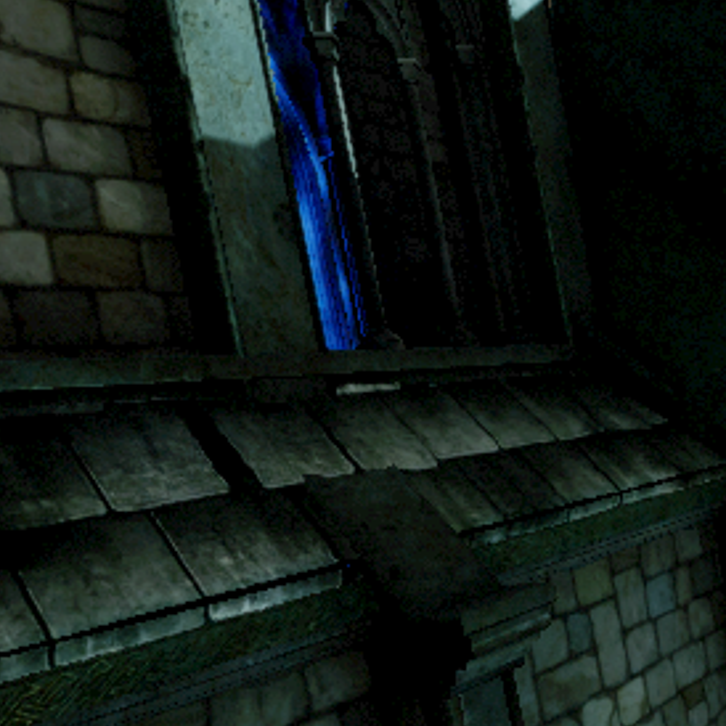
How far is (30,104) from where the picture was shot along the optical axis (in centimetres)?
533

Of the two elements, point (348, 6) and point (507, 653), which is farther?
point (348, 6)

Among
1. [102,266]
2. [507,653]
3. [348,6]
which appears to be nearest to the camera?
[507,653]

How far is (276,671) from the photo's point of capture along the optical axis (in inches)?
162

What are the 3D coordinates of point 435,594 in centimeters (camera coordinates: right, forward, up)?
(39, 426, -121)

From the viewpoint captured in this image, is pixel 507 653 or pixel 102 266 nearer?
pixel 507 653

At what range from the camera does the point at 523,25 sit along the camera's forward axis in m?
7.80

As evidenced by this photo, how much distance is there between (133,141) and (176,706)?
11.1 feet

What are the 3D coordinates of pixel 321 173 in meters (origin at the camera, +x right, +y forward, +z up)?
(-0.34, 9.91, 1.95)

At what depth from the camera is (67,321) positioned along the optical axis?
16.8ft

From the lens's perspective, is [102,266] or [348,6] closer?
[102,266]

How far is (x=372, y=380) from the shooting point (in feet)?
19.1

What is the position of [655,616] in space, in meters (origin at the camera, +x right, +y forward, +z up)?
(2.31, 6.18, -1.99)

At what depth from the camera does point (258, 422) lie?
5.03 metres

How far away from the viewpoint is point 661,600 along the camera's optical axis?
6267mm

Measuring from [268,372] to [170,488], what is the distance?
1162 mm

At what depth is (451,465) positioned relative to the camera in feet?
17.6

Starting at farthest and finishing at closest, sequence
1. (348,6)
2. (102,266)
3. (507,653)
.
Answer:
(348,6) → (102,266) → (507,653)

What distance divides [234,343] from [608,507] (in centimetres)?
276

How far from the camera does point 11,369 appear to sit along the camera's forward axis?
4.40 metres

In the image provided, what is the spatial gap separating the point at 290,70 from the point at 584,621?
6.86m

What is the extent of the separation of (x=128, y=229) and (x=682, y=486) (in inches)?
171

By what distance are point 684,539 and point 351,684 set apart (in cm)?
360
